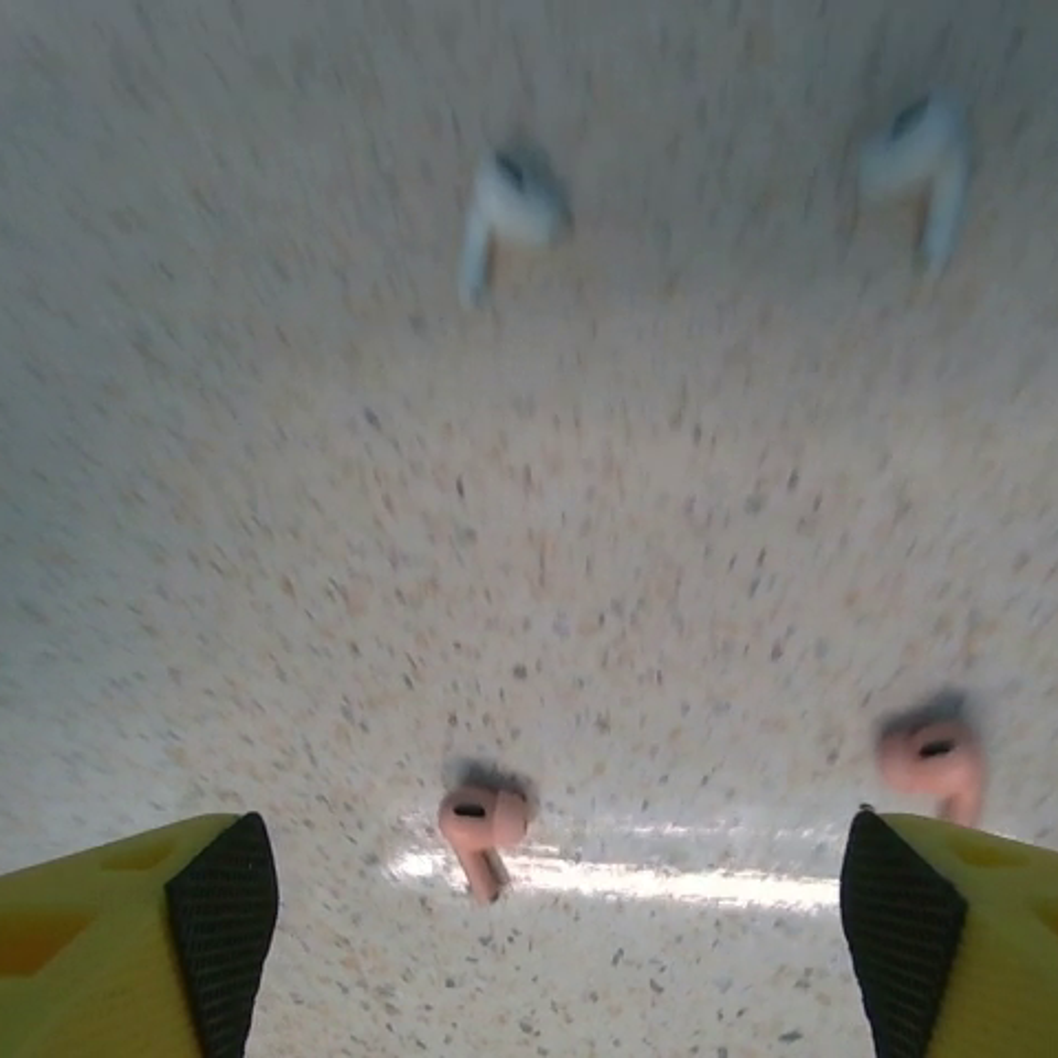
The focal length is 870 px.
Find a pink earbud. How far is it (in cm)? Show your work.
Location: (933, 759)
Endpoints: (880, 773), (984, 773)
Apparent span = 984 - 880 = 104 px
True span ≈ 2.1 cm
Distance from the camera = focal length · true span / apparent span = 870 · 2.1 / 104 = 17.6 cm
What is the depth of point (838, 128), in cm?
18.3
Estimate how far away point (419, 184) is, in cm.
21.0
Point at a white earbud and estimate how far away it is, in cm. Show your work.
Location: (920, 155)
Endpoints: (886, 127), (964, 210)
Apparent span = √((964 - 886)² + (210 - 127)²) = 114 px
True span ≈ 2.4 cm
Distance from the camera = focal length · true span / apparent span = 870 · 2.4 / 114 = 18.3 cm
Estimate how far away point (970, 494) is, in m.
0.18
